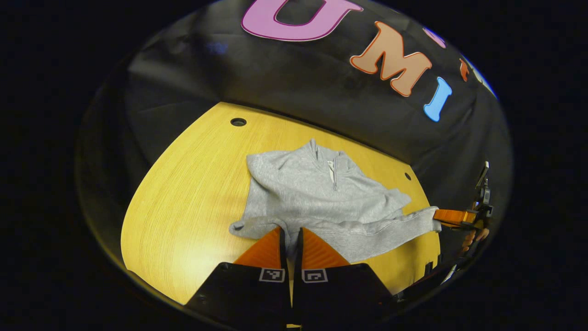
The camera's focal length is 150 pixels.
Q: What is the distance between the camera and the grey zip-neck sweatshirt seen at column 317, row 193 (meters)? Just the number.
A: 0.321
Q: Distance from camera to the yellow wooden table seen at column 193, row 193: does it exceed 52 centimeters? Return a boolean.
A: false
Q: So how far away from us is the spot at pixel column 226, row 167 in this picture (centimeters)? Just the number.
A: 30.9
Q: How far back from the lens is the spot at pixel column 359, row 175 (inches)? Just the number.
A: 15.4
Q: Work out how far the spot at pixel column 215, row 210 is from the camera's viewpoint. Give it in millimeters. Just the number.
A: 234
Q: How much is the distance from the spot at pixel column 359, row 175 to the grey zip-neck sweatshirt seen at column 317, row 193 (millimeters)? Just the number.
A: 159
